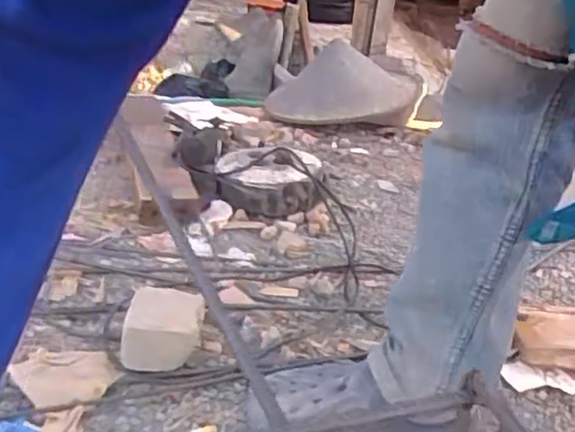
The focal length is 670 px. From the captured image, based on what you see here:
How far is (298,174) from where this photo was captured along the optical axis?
47.67 inches

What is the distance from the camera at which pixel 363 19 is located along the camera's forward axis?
1989 mm

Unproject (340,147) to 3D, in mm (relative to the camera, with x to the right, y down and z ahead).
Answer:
(134, -172, 1664)

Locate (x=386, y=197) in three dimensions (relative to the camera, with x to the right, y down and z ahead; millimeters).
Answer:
(206, -39, 1372)

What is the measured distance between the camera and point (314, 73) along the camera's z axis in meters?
1.83

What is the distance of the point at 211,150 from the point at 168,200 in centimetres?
23.3

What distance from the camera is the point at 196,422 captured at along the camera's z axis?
775 mm

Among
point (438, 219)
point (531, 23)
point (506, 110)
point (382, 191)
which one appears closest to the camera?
point (531, 23)

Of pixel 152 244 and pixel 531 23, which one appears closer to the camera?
pixel 531 23

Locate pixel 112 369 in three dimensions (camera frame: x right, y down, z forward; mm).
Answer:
(-203, 178, 827)

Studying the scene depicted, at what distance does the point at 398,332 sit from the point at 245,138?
96.2 cm

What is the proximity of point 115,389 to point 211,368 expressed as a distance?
116 mm

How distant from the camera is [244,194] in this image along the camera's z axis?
1.21m

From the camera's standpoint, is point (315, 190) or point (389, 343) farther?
point (315, 190)

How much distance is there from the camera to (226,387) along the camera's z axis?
82.5 cm

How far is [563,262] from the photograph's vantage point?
1.16m

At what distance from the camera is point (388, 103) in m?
1.74

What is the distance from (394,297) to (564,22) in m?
0.35

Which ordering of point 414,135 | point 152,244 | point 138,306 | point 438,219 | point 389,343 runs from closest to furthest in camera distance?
1. point 438,219
2. point 389,343
3. point 138,306
4. point 152,244
5. point 414,135

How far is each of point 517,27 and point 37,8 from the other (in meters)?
0.39

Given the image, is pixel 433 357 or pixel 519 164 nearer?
pixel 519 164

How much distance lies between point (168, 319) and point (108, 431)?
13.4cm

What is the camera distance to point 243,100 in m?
2.04
